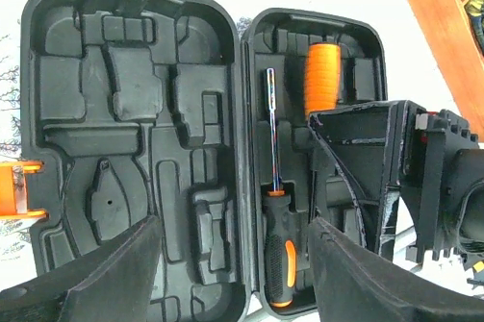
Distance from the jaw tips to the case along the approach axis in mm? Roughly is fine. Leave out the unit.
121

whats the distance to the orange handle from the gripper fingers
Answer in mm. Roughly is fine. Leave out the unit.
199

Is the screwdriver near (x=279, y=252) sitting left or right of the fingertips?
right

find the forward offset of the screwdriver near (x=279, y=252) from the fingertips along the gripper's axis
Answer in mm. Roughly is fine. Leave out the unit.
68

